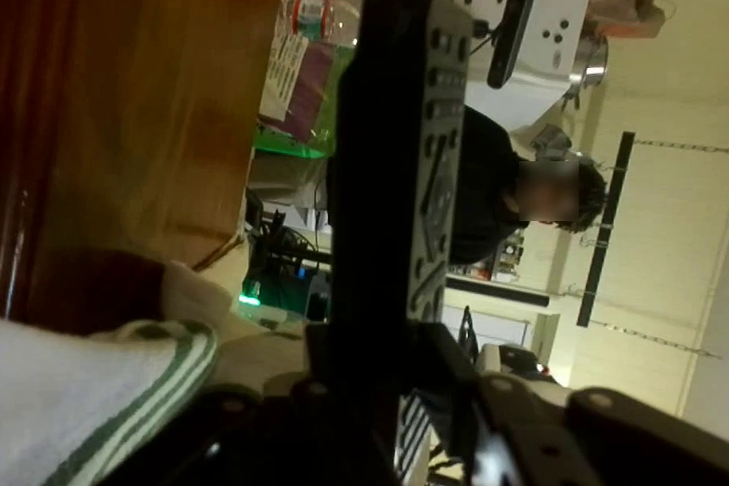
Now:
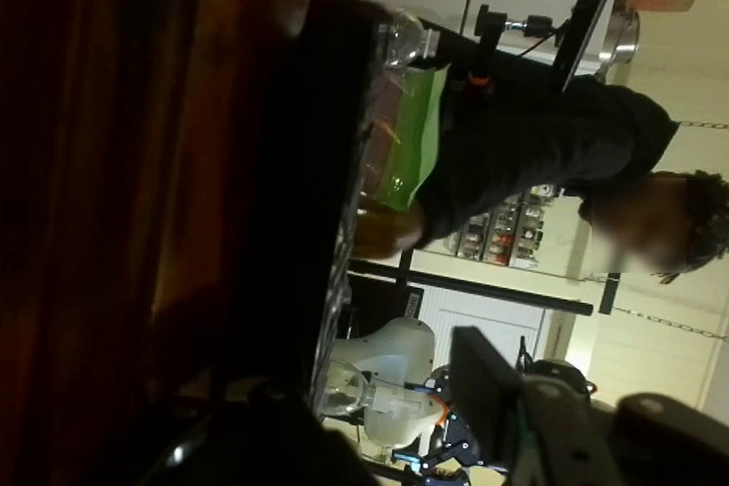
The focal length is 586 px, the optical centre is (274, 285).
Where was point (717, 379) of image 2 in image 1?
[694, 391]
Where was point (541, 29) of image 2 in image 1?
[479, 32]
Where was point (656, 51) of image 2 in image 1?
[627, 76]
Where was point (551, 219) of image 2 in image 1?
[531, 236]
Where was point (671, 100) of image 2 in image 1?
[644, 121]
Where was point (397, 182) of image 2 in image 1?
[326, 134]
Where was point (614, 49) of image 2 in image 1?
[584, 72]
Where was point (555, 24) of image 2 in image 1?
[491, 26]
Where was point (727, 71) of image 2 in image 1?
[694, 96]
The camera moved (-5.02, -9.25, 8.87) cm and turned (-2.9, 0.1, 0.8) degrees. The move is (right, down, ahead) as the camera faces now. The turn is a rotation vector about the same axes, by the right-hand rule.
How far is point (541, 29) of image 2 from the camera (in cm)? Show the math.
Match in image 1: (479, 32)
Lens distortion: small
With the camera's turn undone = (479, 32) rotated by (2.9, -0.1, -0.8) degrees = (479, -7)
Disparity in x = 479 - 541 = -62 px
Pixels from centre = 479 - 274 = 205 px
Depth = (focal length * move right - pixels from centre * move ahead) / disparity = (586 * (-5.02) - 205 * 8.87) / (-62) = (-2941.72 - 1818.35) / (-62) = -4760.07 / (-62) = 76.8 cm
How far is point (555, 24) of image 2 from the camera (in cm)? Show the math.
Match in image 1: (491, 26)
Lens distortion: small
With the camera's turn undone = (491, 26) rotated by (2.9, -0.1, -0.8) degrees = (491, -13)
Disparity in x = 491 - 555 = -64 px
Pixels from centre = 491 - 274 = 217 px
Depth = (focal length * move right - pixels from centre * move ahead) / disparity = (586 * (-5.02) - 217 * 8.87) / (-64) = (-2941.72 - 1924.79) / (-64) = -4866.51 / (-64) = 76.0 cm
